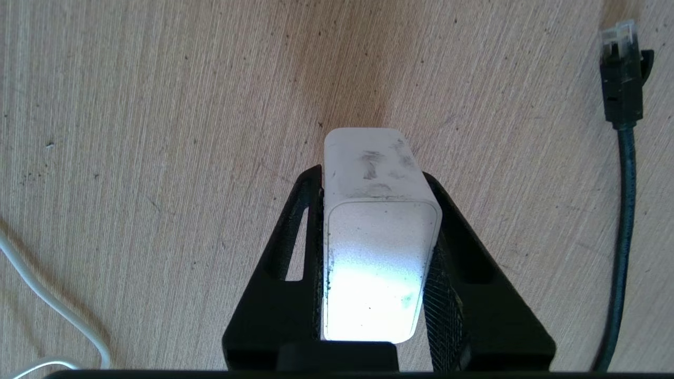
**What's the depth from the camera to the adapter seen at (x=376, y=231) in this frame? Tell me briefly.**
9.4 centimeters, roughly.

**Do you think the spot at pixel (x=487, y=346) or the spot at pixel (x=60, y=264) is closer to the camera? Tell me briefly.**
The spot at pixel (x=487, y=346), it seems.

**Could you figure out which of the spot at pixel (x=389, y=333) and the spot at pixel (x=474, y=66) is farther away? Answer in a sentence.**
The spot at pixel (x=474, y=66) is more distant.

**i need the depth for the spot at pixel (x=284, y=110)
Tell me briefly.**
Close to 14.0 centimeters.

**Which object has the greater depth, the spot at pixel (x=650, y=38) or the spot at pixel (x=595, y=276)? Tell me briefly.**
Farther: the spot at pixel (x=595, y=276)

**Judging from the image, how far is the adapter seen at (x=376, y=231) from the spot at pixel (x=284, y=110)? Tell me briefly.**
About 7.2 centimeters apart.

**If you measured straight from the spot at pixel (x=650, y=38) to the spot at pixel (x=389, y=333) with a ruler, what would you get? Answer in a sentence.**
I'd say 16.5 centimeters.

